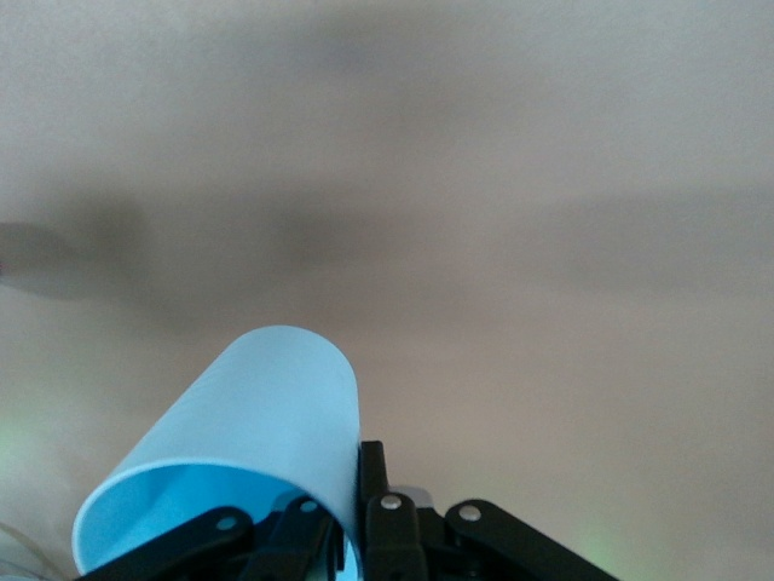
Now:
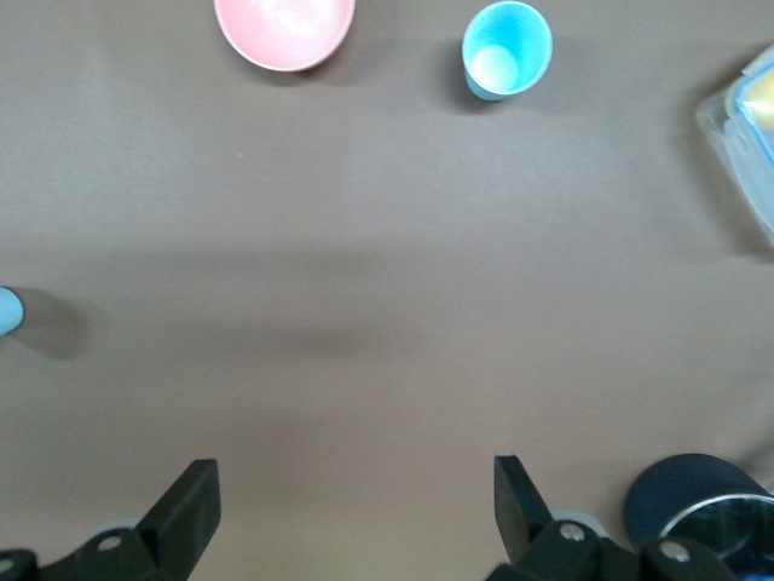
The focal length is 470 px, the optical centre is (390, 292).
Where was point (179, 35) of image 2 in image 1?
out of view
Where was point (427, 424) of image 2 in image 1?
[579, 385]
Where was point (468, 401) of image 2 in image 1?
[650, 357]
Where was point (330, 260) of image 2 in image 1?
[415, 151]
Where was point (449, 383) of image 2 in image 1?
[620, 333]
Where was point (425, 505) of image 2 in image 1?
[567, 472]
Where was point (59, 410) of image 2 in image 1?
[92, 369]
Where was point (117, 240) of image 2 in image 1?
[71, 148]
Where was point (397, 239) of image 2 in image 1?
[542, 98]
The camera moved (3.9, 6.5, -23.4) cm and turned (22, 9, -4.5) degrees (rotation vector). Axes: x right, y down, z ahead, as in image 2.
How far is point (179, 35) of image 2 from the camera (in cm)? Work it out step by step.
Match in image 1: out of view, so can't triangulate
Depth by eye ≈ 51.2 cm
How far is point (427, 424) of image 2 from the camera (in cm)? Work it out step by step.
Match in image 1: (579, 385)
Lens distortion: small
Corrected for the turn = (579, 385) rotated by (-22, -9, 4.5) degrees = (505, 603)
Shift in y = 603 - 424 = 179 px
Pixels from centre = 603 - 292 = 311 px
Depth = (focal length × move down - pixels from centre × move ahead) / shift = (470 × 6.5 - 311 × (-23.4)) / 179 = (3055 - (-7277.4)) / 179 = 10332.4 / 179 = 57.7 cm
